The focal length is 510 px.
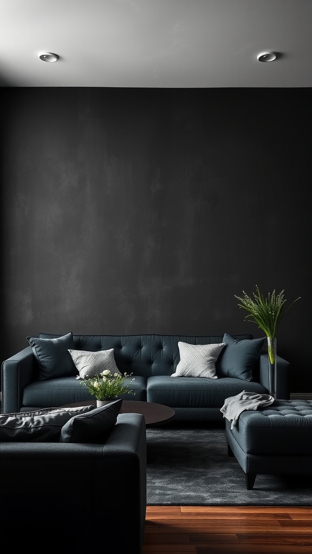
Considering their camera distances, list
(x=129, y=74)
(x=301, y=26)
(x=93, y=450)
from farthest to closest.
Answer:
(x=129, y=74), (x=301, y=26), (x=93, y=450)

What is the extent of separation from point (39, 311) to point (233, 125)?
3.00 m

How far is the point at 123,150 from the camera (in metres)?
5.69

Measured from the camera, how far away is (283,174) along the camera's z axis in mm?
5656

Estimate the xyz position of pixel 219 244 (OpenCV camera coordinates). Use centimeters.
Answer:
(71, -36, 564)

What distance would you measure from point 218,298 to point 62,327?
1753 mm

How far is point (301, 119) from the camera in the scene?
5676 mm

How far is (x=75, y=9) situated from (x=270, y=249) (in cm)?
308

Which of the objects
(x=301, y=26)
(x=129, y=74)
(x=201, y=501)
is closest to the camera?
(x=201, y=501)

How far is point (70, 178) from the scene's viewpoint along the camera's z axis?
5676 mm

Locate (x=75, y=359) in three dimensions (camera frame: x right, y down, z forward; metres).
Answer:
(-0.79, 0.81, 4.95)

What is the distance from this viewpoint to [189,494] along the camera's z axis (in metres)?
3.10

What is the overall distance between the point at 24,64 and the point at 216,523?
4.51 metres

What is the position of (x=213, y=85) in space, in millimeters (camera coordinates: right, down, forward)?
(641, -2129, 5641)

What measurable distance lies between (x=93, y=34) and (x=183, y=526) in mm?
3980

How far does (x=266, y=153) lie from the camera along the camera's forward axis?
5672mm

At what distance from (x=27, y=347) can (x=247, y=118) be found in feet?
11.4

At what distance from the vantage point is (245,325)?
18.3ft

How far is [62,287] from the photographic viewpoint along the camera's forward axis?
5613mm

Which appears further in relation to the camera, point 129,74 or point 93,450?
point 129,74

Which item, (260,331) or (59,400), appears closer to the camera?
(59,400)

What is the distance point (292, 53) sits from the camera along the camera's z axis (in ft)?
16.1

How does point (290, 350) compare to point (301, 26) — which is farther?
point (290, 350)
